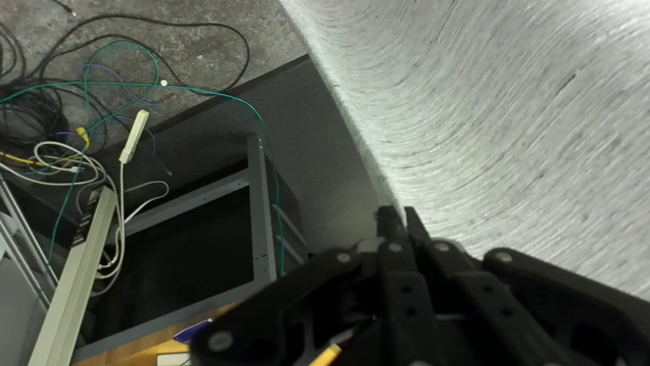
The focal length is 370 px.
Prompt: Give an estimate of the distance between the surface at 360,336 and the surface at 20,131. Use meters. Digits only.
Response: 1.78

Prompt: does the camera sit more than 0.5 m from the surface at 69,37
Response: yes

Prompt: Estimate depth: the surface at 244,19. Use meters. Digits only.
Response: 1.28

